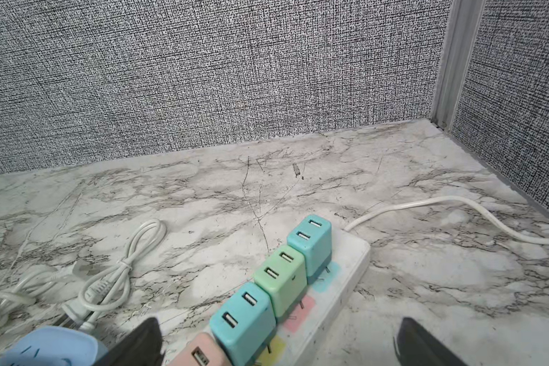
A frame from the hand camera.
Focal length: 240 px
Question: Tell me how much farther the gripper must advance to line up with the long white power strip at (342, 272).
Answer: Approx. 11.6 cm

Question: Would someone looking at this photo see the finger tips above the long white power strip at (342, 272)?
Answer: No

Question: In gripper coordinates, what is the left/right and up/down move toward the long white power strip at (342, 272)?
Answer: Right 5.7 cm, down 7.6 cm

